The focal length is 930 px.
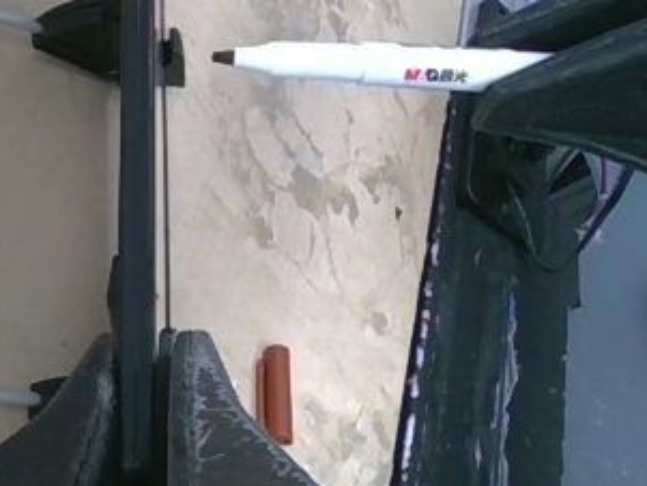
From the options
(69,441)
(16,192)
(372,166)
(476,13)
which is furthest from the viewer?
(476,13)

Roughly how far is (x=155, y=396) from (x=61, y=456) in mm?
24

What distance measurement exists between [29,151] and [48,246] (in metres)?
0.040

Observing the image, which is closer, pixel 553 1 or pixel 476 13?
pixel 553 1

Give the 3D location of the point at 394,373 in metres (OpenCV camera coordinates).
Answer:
(0.033, 0.063, 0.464)

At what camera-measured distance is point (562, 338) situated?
570 mm

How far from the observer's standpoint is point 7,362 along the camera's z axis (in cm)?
31.8

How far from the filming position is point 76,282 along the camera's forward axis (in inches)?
13.83

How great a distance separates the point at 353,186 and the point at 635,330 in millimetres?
257

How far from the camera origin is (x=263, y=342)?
41.0 cm

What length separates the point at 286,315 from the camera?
0.427m

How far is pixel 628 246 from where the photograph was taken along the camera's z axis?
2.260ft

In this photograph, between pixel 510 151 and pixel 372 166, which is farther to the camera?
pixel 510 151

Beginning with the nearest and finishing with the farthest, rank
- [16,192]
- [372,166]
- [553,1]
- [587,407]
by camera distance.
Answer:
[553,1] < [16,192] < [372,166] < [587,407]

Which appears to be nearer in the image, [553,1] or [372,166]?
[553,1]

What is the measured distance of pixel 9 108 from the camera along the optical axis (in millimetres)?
358

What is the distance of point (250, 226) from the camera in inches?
16.95

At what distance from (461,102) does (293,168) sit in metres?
0.171

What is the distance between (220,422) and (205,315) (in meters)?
0.292

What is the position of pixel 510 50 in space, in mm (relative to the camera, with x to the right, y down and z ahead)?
(43, -45, 219)

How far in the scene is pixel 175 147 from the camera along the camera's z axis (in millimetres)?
414

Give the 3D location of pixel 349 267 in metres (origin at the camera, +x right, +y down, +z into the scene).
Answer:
(0.011, 0.012, 0.469)

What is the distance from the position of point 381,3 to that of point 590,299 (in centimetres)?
23.2
